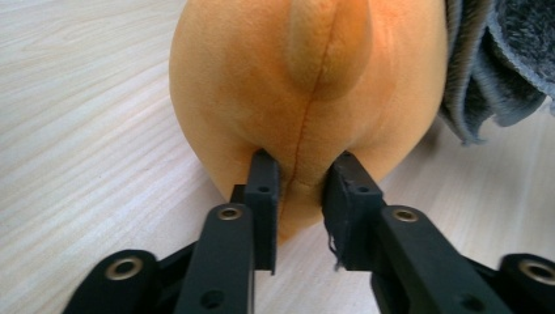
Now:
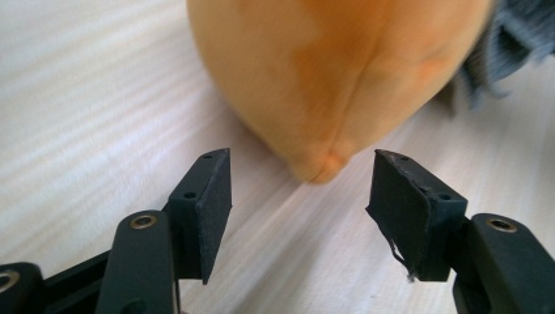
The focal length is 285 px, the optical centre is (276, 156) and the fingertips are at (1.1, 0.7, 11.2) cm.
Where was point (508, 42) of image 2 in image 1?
[475, 92]
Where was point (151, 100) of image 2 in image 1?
[151, 165]
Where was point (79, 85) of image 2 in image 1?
[91, 156]
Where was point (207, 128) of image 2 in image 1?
[201, 189]
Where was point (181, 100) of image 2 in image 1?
[178, 163]
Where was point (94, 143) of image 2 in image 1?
[104, 209]
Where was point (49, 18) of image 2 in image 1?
[66, 97]
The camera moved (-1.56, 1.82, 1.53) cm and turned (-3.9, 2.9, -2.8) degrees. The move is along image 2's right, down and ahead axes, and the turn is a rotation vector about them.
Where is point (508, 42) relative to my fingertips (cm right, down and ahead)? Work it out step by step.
In image 1: (475, 92)
Lens distortion: small
With the camera's turn undone = (475, 92) rotated by (3.9, -2.9, 2.8) degrees = (461, 83)
Parallax in x = 461 - 508 = -47 px
Pixels from centre = 461 - 276 = 185 px
Depth = (focal length × move right - pixels from centre × move ahead) / parallax = (285 × (-1.56) - 185 × 1.53) / (-47) = (-444.6 - 283.05) / (-47) = -727.65 / (-47) = 15.5 cm
Right of the camera ≈ 12.8 cm
Down from the camera ≈ -6.3 cm
From the fingertips = (right, down, depth) - fingertips = (12.8, -6.3, 15.5) - (1.1, 0.7, 11.2) = (11.7, -7.0, 4.3) cm
Between the fingers? no
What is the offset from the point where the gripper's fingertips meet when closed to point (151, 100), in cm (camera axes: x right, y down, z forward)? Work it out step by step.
In image 1: (151, 165)
Lens distortion: small
With the camera's turn undone = (151, 165) rotated by (3.9, -2.9, 2.8) degrees = (133, 139)
Parallax in y = 139 - 100 = 39 px
Pixels from centre = 139 - 156 = -17 px
Depth = (focal length × move down - pixels from centre × move ahead) / parallax = (285 × 1.82 - (-17) × 1.53) / 39 = (518.7 - (-26.01)) / 39 = 544.71 / 39 = 14.0 cm
Right of the camera = (x - centre x) × depth / focal length = (151 - 276) × 14.0 / 285 = -6.1 cm
Down from the camera = (y - centre y) × depth / focal length = (100 - 156) × 14.0 / 285 = -2.8 cm
From the fingertips = (right, down, depth) - fingertips = (-6.1, -2.8, 14.0) - (1.1, 0.7, 11.2) = (-7.2, -3.5, 2.8) cm
Between the fingers? no
